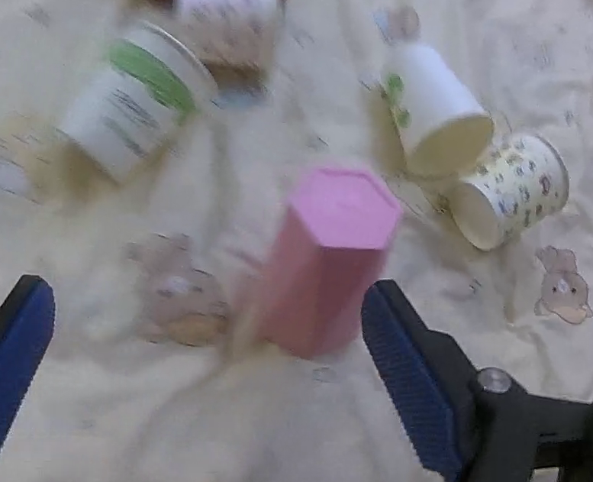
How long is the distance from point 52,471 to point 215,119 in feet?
0.822

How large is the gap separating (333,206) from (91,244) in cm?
14.6

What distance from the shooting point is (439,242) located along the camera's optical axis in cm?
32.0

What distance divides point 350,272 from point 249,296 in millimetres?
88

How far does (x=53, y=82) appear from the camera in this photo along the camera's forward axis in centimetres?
28.4

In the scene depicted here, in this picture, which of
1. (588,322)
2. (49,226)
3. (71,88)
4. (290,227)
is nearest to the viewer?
(290,227)

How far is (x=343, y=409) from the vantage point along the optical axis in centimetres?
24.9

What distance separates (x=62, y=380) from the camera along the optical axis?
223 mm

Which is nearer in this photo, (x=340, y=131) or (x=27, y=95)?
(x=27, y=95)

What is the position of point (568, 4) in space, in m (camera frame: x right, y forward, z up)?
(0.401, 0.519, 0.300)

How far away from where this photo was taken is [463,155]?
333mm

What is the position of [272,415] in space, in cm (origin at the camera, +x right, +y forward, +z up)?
(-1.0, 23.7, -9.3)

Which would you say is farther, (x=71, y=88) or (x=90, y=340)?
(x=71, y=88)

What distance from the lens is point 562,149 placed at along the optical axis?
15.25 inches

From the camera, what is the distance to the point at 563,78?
432mm

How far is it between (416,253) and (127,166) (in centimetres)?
19.5

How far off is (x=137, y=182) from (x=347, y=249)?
0.499 ft

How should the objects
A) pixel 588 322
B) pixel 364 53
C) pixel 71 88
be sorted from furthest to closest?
pixel 364 53 > pixel 588 322 > pixel 71 88

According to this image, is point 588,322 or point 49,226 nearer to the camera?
point 49,226

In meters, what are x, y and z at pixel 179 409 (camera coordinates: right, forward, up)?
(-0.057, 0.229, -0.089)

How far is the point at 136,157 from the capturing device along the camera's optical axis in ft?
0.865

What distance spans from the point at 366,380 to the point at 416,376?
0.181m

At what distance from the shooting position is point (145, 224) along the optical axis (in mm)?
271
